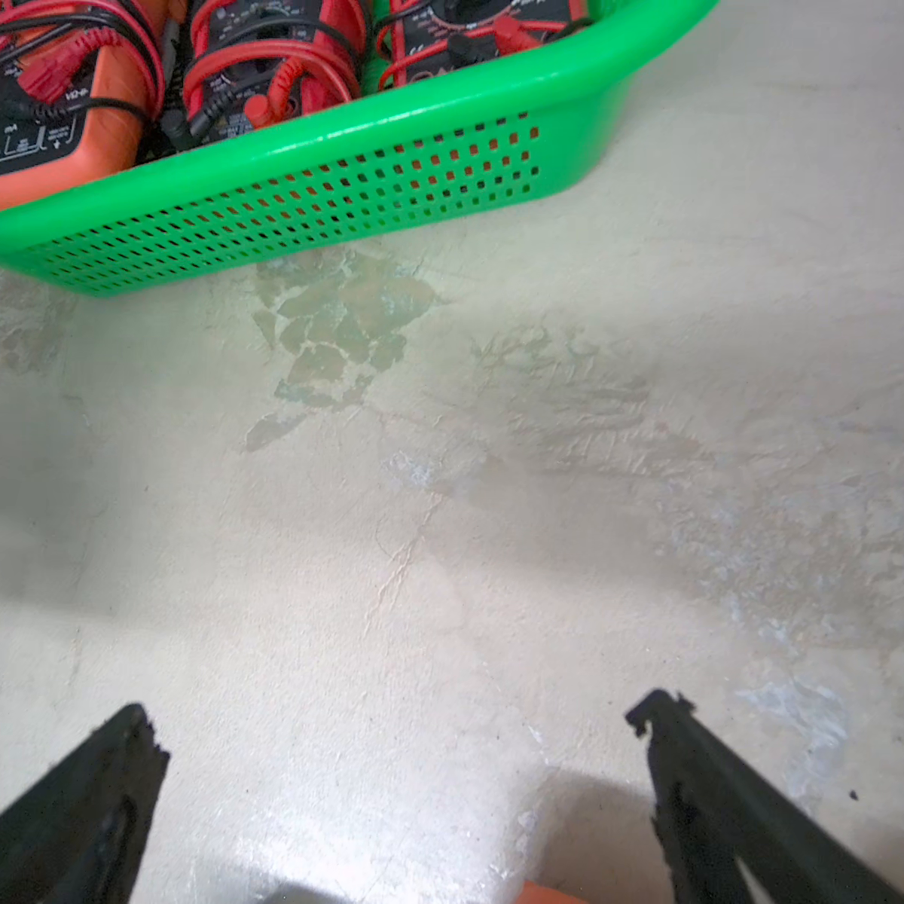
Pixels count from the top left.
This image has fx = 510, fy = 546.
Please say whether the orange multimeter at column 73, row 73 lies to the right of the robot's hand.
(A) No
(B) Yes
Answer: A
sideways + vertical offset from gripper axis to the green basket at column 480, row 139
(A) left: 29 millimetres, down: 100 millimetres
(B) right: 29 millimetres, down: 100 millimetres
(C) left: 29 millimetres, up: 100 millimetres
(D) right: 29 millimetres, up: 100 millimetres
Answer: D
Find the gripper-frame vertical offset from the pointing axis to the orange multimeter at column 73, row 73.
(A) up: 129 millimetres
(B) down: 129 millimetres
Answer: A
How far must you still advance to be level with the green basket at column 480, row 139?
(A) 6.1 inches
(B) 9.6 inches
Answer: A
